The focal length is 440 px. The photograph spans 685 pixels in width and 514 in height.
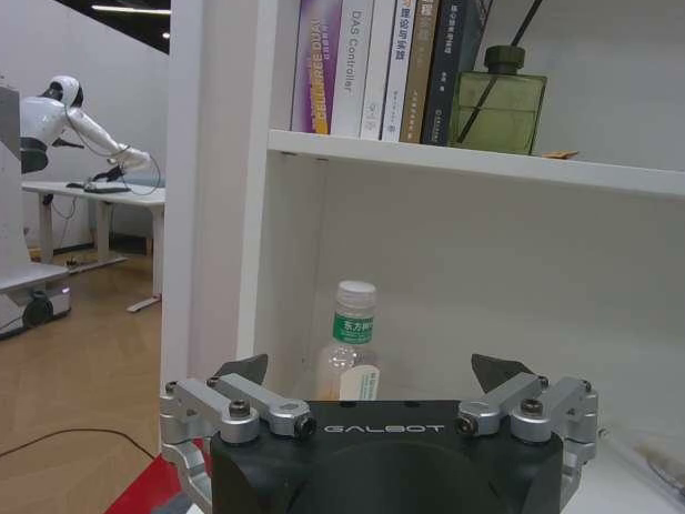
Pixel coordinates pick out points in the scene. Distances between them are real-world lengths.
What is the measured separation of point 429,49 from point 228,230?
413mm

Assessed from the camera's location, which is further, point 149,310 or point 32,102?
point 149,310

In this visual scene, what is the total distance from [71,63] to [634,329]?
171.00 inches

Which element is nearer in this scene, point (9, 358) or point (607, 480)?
point (607, 480)

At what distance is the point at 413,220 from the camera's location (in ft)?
2.040

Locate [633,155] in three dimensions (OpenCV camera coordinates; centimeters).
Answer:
(37.3, -13.0, 55.2)

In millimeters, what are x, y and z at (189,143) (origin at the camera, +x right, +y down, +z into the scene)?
(-233, -172, 667)

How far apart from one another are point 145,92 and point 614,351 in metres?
4.786

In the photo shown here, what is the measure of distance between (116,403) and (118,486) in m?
0.501

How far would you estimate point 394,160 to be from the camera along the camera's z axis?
379mm

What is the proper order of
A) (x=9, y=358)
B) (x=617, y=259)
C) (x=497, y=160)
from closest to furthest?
(x=497, y=160)
(x=617, y=259)
(x=9, y=358)

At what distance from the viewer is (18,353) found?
6.903 feet

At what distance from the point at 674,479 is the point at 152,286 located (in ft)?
10.679

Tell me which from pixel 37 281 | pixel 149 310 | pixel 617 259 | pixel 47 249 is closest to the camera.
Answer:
pixel 617 259

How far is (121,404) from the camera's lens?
1.786 m

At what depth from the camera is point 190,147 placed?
0.667 metres

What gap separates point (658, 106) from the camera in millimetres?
537

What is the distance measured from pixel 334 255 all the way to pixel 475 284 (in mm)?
208

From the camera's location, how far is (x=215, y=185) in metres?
0.681

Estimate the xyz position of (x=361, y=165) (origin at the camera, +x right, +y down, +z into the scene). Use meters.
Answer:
(0.027, -0.129, 0.623)

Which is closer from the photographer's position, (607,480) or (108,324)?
(607,480)

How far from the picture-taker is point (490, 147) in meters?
0.470

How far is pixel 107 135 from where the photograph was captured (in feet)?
8.318
